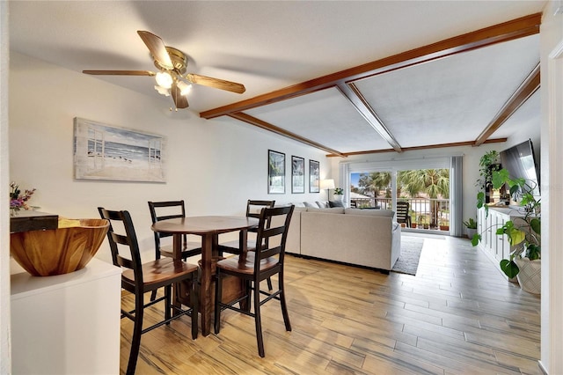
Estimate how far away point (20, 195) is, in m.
1.986
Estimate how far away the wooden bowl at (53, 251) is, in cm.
91.0
